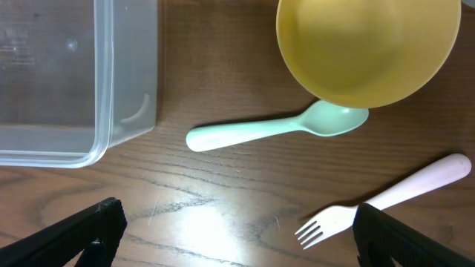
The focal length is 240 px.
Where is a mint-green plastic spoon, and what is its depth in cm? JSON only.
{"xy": [274, 130], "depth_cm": 21.6}
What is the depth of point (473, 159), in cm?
20.8
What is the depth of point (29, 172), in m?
0.250
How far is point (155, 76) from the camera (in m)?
0.227
